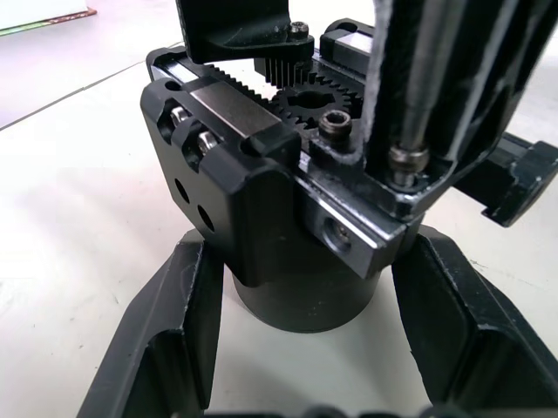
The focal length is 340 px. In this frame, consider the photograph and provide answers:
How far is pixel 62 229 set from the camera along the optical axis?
13.4cm

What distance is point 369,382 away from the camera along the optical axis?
9.3cm

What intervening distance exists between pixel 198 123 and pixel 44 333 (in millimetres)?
90

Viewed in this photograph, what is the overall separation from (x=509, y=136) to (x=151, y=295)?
0.256ft

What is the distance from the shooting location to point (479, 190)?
0.066 meters

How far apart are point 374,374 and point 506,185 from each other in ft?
0.202

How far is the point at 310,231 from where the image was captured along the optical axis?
62 millimetres

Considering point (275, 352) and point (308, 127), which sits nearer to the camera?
point (308, 127)

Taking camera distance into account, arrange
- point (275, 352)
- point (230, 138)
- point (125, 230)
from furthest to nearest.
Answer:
point (125, 230), point (275, 352), point (230, 138)

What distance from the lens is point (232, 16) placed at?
82mm

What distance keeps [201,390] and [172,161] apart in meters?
0.046

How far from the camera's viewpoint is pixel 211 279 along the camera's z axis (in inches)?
2.93

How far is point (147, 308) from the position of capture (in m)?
0.062

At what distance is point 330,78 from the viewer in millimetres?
77

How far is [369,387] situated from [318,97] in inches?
3.01

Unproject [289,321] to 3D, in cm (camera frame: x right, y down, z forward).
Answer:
(0.3, 3.1, 9.2)

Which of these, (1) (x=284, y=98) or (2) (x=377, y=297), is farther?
(2) (x=377, y=297)

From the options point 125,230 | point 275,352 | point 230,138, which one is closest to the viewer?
point 230,138

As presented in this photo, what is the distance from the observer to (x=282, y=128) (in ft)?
0.193

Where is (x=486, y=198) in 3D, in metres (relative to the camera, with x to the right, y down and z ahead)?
(0.040, -0.002, 0.066)

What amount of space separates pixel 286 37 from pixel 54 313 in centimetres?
10.9

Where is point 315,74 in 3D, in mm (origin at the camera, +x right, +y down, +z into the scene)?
(8, -31, 79)
